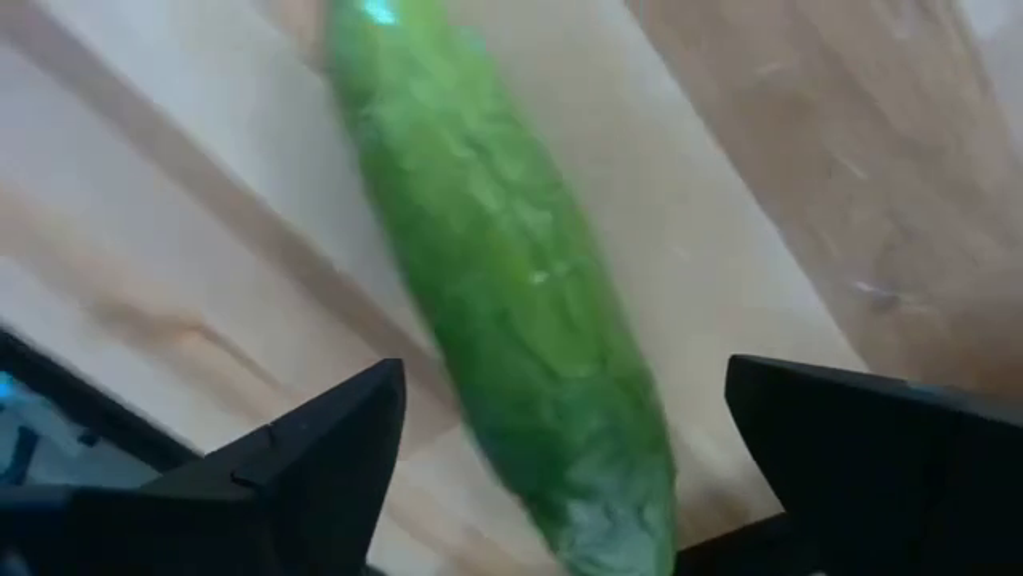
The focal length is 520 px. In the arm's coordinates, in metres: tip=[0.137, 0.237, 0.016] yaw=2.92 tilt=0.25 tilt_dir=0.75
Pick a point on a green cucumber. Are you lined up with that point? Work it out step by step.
Green cucumber: at (497, 288)
Spot straight below the gripper: (571, 377)
Offset right in the image ≈ -0.015 m
Offset up in the image ≈ 0.021 m
Image right, in the arm's axes = (cos(yaw), sin(yaw)) = (cos(2.92), sin(2.92)) = (-0.976, 0.220)
Image up, in the arm's axes = (-sin(yaw), cos(yaw)) = (-0.220, -0.976)
Move = offset right × image right + offset up × image up = -0.015 × (-0.976, 0.220) + 0.021 × (-0.220, -0.976) = (0.010, -0.024) m
New position = tip + move = (0.137, 0.237) + (0.010, -0.024) = (0.147, 0.213) m
Distance to move = √(0.010² + (-0.024)²) = 0.026 m
Lined up (within 0.02 m)? 0.026 ≥ 0.02, so no
